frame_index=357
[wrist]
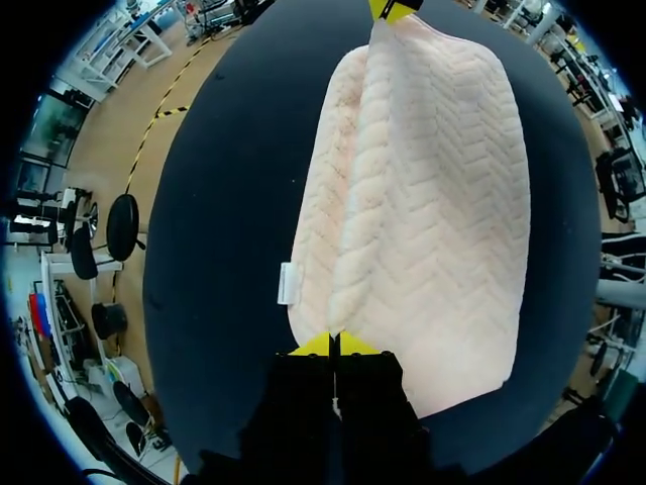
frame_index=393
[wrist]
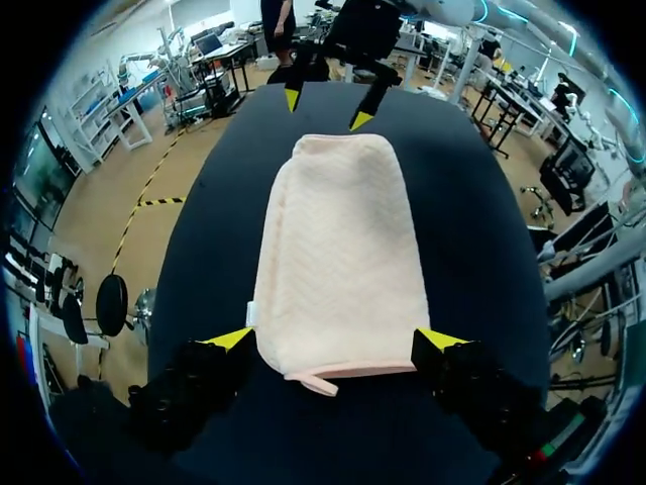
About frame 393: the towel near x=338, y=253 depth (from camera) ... 0.245 meters.
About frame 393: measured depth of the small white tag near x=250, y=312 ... 0.229 meters.
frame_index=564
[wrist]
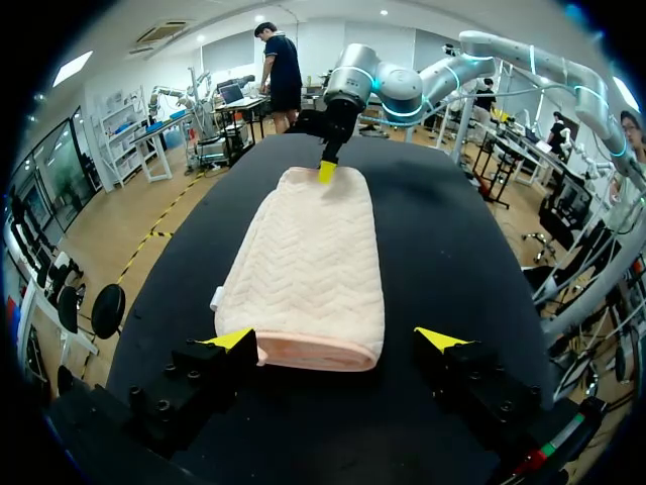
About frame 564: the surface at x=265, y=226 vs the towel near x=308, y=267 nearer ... The towel near x=308, y=267.
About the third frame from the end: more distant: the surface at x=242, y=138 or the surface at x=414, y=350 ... The surface at x=242, y=138.
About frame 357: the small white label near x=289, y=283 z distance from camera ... 0.153 meters.
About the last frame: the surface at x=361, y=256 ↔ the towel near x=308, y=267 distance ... 0.070 meters.
